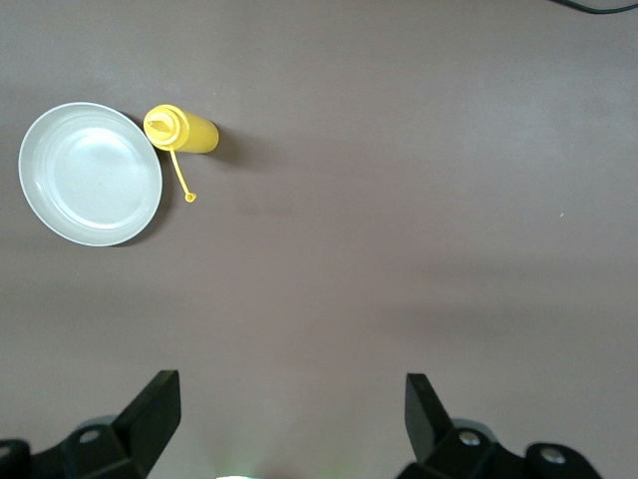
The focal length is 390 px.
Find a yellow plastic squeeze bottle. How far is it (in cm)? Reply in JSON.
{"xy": [173, 130], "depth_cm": 40.3}
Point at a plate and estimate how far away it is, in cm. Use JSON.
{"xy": [87, 164], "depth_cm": 55.0}
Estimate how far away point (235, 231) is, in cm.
57.4
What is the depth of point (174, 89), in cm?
53.4
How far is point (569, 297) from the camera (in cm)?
59.6
